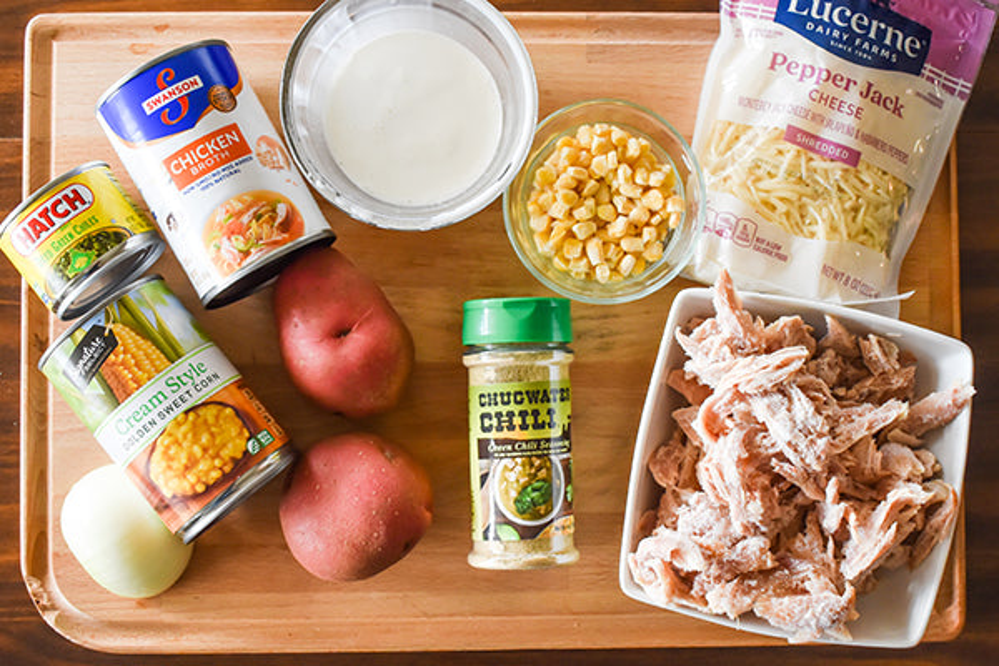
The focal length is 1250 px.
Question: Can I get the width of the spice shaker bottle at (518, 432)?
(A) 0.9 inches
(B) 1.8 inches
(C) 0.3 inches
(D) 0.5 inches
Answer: (B)

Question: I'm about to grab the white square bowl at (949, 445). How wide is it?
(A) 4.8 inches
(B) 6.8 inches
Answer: (B)

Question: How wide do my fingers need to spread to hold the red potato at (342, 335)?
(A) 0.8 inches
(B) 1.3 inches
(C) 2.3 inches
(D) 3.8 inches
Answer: (C)

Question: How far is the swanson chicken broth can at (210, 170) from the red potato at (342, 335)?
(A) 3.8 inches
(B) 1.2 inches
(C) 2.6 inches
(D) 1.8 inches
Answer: (A)

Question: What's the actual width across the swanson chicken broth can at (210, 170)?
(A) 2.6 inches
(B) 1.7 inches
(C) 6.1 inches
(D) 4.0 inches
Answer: (A)

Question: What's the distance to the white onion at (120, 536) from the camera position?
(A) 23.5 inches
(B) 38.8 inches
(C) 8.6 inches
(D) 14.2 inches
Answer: (A)

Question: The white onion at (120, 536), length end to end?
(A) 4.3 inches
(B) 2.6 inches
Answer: (B)

